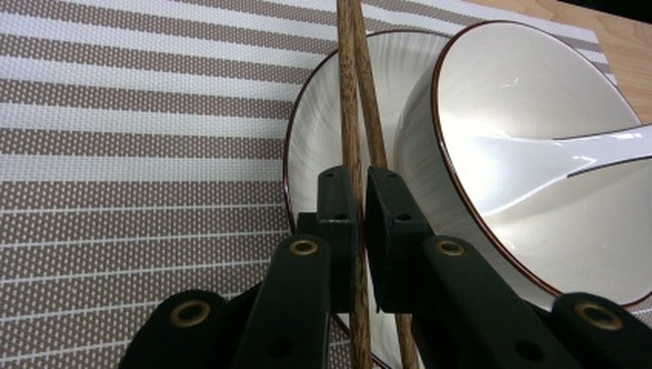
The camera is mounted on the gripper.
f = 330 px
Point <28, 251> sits 12.2cm from the camera.
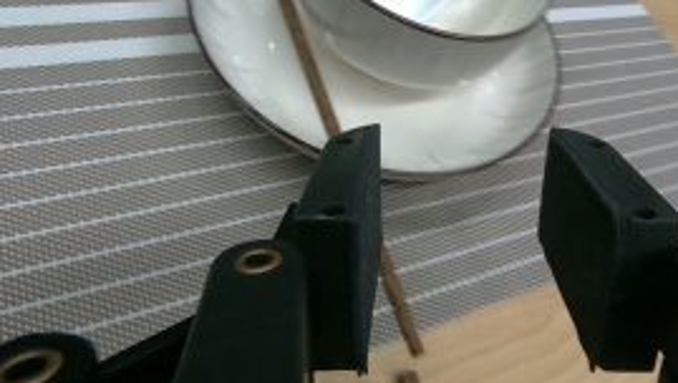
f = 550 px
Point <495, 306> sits 22.9cm from the camera.
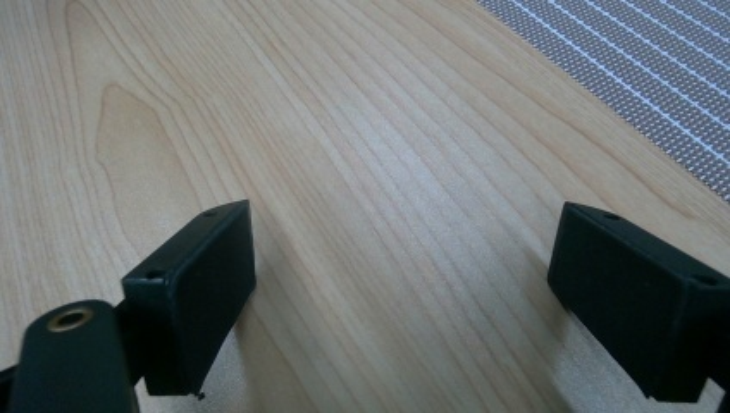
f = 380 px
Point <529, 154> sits 12.7cm from the camera.
